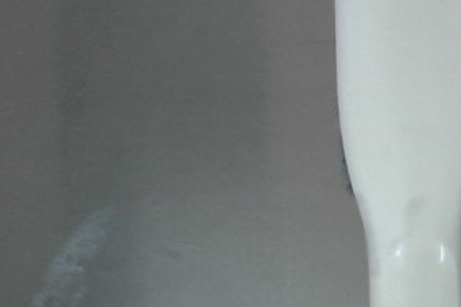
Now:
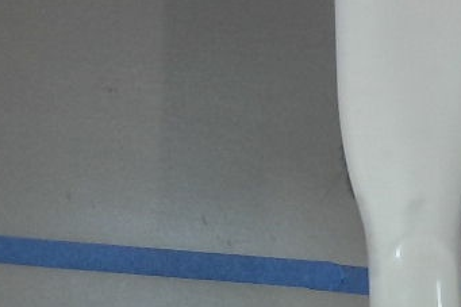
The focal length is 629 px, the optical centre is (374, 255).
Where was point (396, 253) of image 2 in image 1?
moved
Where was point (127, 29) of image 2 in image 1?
out of view
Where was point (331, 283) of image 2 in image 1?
out of view
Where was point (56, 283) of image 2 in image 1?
out of view
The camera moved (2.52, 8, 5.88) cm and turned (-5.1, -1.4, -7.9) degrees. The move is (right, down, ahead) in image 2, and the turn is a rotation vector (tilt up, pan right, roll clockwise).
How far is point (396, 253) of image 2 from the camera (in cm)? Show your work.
Match in image 1: it moved, so can't triangulate
Depth by eye ≈ 14.2 cm
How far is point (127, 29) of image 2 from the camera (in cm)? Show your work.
Match in image 1: out of view, so can't triangulate
Depth by eye ≈ 21.6 cm
